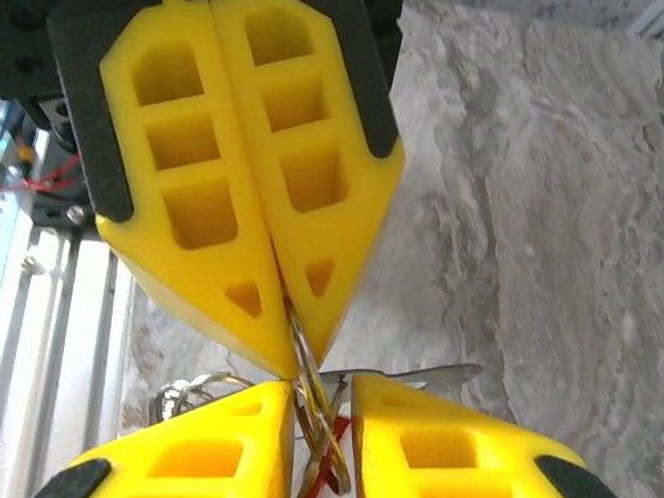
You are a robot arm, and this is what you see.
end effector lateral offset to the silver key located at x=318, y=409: Left 0.1 cm
